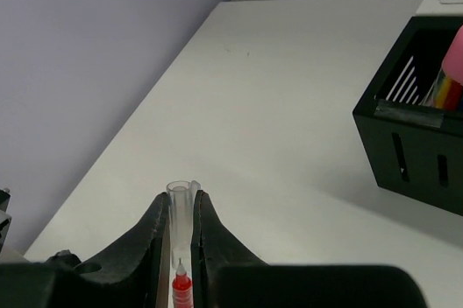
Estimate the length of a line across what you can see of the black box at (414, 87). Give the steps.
Real size ≈ 16.0 cm
Edges: (414, 17), (414, 198)
Size in pixels = 198 − 17 = 181 px
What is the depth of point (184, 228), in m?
0.153
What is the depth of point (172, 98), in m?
0.648
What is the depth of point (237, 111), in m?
0.535
